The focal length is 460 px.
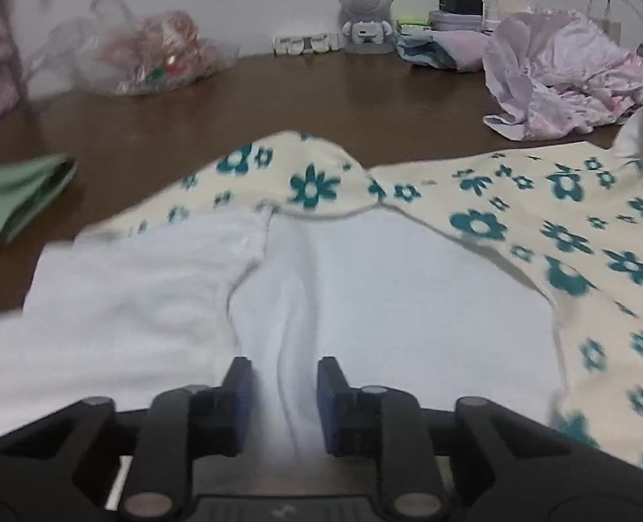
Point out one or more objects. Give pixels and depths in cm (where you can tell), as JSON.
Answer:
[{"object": "dark brown wooden table", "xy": [347, 113], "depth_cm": 43.9}, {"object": "clear plastic bag", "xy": [156, 55]}, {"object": "power strip", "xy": [307, 44], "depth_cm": 67.9}, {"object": "folded green cloth", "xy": [2, 206], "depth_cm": 29.9}, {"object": "small white robot-shaped speaker", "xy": [367, 12], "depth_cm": 63.4}, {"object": "crumpled pink garment", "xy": [556, 82], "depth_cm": 41.9}]

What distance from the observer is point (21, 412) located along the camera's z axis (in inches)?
5.65

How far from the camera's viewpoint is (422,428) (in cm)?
8.6

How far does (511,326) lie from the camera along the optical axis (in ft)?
0.623

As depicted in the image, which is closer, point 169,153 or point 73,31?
point 169,153

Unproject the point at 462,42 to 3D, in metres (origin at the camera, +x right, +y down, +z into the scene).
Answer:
(0.182, -0.274, 0.514)

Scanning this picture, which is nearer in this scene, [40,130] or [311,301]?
[311,301]

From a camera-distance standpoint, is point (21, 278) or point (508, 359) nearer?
point (508, 359)

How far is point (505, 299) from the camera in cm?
20.2

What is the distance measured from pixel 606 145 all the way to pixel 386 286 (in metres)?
0.306

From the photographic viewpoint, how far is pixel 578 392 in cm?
15.6

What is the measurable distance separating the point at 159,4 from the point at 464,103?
536 mm

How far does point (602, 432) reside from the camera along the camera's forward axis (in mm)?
142

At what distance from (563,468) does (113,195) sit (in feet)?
1.144

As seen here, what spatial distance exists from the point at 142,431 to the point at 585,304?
19.8 cm

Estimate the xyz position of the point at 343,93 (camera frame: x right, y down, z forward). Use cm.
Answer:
(2.7, -18.9, 49.5)

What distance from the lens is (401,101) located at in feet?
1.530

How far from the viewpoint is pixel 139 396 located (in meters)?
0.152
